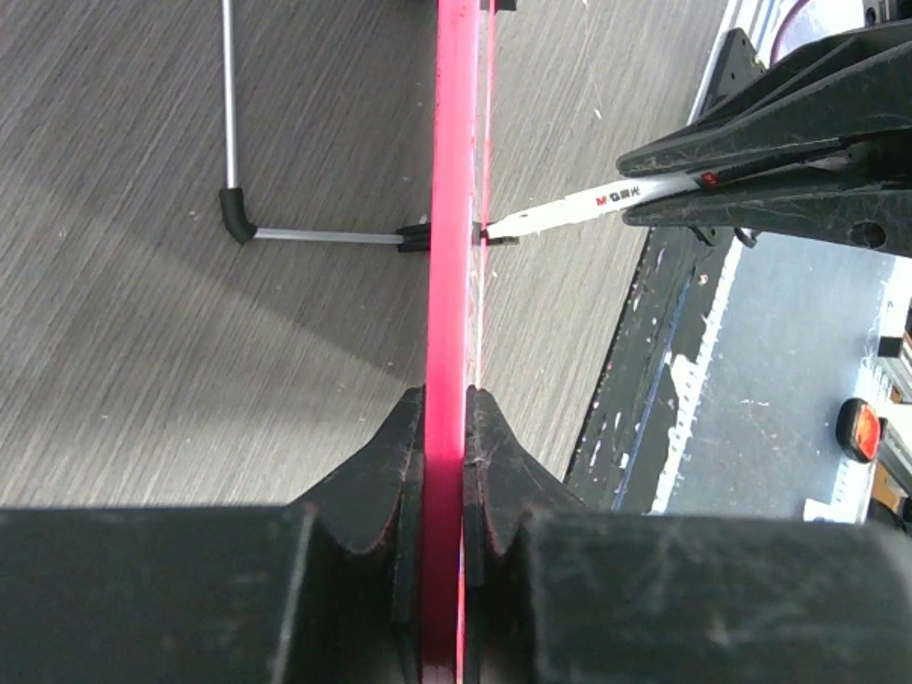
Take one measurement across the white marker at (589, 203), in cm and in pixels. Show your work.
Physical size ≈ 7.2 cm
Edge pixels: (487, 233), (689, 175)
Size in pixels = √((689 - 487)² + (233 - 175)²) = 210 px
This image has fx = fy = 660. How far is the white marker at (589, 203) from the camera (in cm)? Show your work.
Distance from the camera = focal length × physical size / size in pixels = 660 × 7.2 / 210 = 22.6 cm
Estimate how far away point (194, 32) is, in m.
0.293
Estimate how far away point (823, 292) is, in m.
0.742
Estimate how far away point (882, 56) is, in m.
0.161
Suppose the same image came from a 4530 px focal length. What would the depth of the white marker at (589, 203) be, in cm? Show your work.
Distance from the camera = focal length × physical size / size in pixels = 4530 × 7.2 / 210 = 155.3 cm
